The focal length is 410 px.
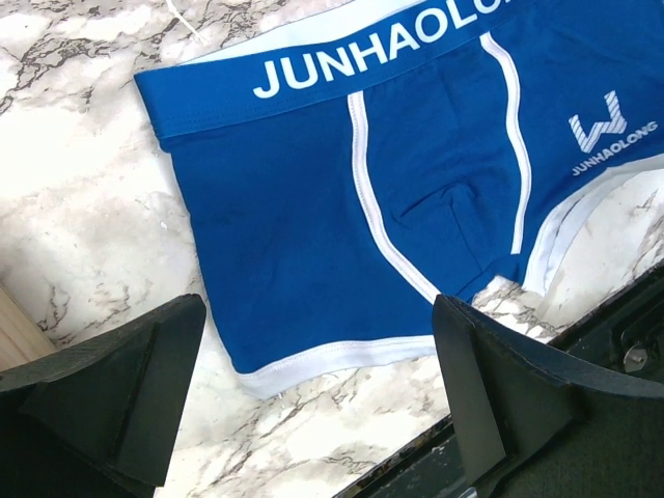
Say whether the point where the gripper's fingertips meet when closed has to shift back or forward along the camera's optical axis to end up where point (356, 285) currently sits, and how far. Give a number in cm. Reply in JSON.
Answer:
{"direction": "forward", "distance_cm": 9.6}

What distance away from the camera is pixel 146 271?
0.210 m

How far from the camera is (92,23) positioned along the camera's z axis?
179mm

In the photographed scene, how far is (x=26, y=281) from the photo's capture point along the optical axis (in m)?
0.192

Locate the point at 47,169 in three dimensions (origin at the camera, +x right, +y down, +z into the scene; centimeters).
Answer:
(-13.3, -3.9, 18.5)

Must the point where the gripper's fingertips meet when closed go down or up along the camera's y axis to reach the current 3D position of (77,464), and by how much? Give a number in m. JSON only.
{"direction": "down", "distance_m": 0.021}

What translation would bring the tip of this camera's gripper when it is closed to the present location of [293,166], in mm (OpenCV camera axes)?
(-16, -66, 71)

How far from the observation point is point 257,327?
0.760 feet

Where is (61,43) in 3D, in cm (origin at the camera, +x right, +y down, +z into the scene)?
(-12.0, -9.3, 17.7)

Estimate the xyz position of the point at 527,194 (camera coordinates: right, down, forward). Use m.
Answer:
(0.132, -0.041, 0.277)

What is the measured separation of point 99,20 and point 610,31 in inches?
12.12

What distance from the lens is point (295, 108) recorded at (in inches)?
8.42

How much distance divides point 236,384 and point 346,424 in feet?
0.276

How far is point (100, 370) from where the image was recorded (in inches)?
3.25

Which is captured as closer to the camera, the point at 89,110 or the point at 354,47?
the point at 89,110

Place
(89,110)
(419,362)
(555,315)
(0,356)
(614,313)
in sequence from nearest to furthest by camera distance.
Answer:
(0,356)
(89,110)
(419,362)
(555,315)
(614,313)

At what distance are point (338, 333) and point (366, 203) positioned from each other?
0.261 ft

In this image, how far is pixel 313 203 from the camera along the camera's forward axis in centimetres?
22.8

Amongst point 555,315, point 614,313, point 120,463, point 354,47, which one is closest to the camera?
point 120,463

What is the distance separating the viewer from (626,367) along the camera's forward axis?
35.9cm

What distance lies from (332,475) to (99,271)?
7.98 inches

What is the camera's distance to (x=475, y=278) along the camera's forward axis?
0.275 metres

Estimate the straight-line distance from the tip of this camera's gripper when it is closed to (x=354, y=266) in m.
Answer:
0.096

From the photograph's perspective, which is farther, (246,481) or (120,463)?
(246,481)

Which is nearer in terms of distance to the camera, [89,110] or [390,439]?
[89,110]

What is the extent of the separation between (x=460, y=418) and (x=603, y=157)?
0.821ft

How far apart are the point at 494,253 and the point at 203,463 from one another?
23.0 cm
